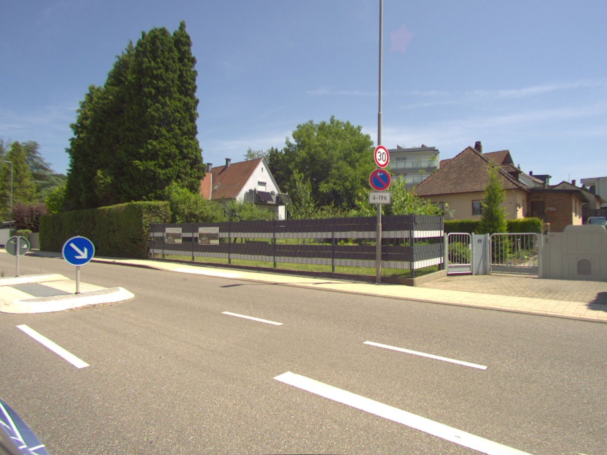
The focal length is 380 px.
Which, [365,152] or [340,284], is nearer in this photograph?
[340,284]

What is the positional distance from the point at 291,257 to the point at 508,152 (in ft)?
254

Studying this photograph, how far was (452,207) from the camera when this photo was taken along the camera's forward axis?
31.0 metres

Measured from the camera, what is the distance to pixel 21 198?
45493mm

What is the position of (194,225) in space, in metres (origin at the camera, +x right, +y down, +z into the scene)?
(-5.75, -0.12, 20.01)

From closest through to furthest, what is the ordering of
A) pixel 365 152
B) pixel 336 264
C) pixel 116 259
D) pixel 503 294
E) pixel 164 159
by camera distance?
1. pixel 503 294
2. pixel 336 264
3. pixel 116 259
4. pixel 164 159
5. pixel 365 152

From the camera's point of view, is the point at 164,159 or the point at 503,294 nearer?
the point at 503,294

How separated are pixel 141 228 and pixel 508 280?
1646 centimetres

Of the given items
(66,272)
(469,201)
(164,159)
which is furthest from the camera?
(469,201)

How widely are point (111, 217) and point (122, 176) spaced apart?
4594 mm

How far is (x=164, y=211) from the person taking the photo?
19810mm

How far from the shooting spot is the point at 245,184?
38906 millimetres

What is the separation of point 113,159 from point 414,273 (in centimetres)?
2114

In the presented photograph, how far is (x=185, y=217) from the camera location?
2103cm

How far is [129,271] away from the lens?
50.2ft

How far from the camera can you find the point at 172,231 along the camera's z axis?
1743 cm

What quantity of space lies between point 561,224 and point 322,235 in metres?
26.2

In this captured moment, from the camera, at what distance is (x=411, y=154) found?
200ft

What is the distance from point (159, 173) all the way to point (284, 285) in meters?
14.5

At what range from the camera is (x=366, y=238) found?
10608 millimetres

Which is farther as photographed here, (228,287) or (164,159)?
(164,159)

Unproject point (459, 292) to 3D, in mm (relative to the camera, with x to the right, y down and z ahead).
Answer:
(3610, 1453, 8724)

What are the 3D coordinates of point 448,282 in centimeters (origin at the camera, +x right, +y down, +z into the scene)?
(405, 149, 1056)
